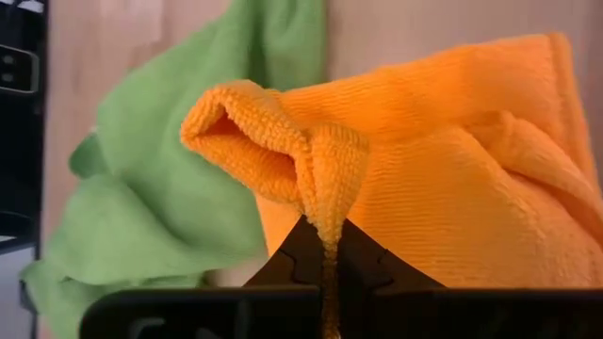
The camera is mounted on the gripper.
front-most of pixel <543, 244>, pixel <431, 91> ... pixel <543, 244>
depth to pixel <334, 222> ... 0.08 m
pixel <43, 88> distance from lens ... 0.33 m
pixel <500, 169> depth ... 0.10 m
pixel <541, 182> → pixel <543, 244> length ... 0.02 m
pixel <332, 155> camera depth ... 0.09 m
